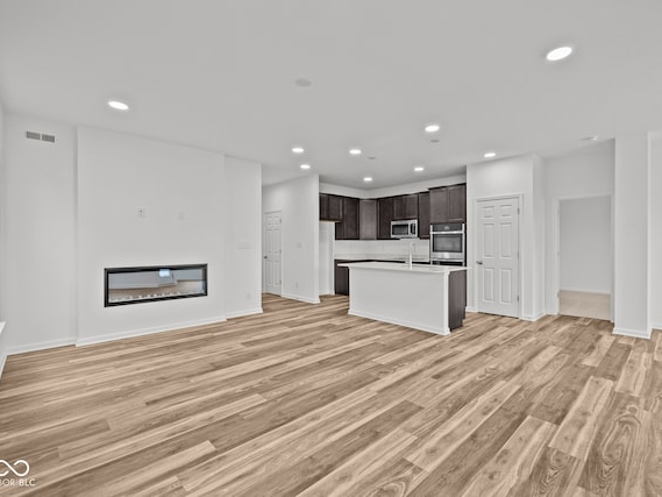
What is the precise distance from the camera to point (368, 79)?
3.04 metres

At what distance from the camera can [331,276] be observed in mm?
8822

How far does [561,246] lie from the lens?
8711 mm

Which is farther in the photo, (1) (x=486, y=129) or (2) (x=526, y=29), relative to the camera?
(1) (x=486, y=129)

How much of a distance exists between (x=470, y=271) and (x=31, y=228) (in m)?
6.55

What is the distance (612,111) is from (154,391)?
5474mm

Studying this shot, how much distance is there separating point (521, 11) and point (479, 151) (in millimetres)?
3463

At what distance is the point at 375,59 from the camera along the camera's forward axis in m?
2.70

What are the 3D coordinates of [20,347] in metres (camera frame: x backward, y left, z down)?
(-4.14, 3.65, 1.16)

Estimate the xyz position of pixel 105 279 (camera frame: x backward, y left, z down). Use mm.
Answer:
(-4603, 2981, 416)

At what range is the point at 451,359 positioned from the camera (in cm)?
365

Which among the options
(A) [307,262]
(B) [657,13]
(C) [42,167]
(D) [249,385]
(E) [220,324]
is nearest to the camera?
(B) [657,13]

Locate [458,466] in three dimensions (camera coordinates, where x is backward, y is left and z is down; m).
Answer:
(-1.91, -0.74, 1.26)

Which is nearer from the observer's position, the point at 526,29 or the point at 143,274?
the point at 526,29

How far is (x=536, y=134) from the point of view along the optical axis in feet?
14.5

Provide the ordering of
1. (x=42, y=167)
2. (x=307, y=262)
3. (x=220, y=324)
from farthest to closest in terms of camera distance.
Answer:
(x=307, y=262) > (x=220, y=324) > (x=42, y=167)

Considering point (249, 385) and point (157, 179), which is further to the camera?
point (157, 179)

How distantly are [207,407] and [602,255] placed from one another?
947cm

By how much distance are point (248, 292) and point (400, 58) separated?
4.69m

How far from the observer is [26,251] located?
415 cm

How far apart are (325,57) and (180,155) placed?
3.36m

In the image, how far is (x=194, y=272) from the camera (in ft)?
17.6

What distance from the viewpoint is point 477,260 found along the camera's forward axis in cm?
611
